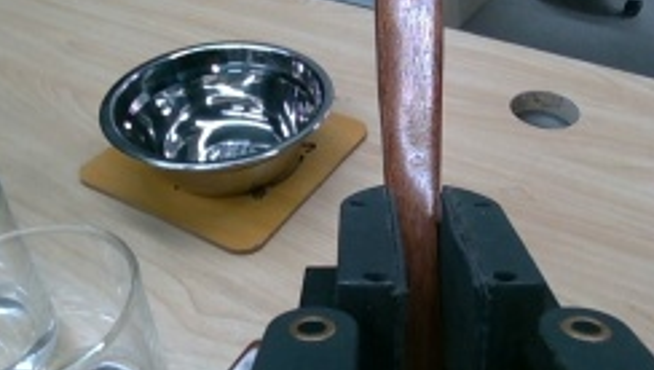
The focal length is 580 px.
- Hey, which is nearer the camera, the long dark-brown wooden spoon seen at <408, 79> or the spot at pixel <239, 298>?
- the long dark-brown wooden spoon seen at <408, 79>
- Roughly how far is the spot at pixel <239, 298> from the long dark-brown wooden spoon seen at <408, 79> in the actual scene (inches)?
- 8.6 in
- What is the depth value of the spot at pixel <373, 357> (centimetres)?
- 7.6 cm
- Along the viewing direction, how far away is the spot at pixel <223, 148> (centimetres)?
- 38.5 cm
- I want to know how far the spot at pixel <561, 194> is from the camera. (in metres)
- 0.347 m
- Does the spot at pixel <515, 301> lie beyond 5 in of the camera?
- no
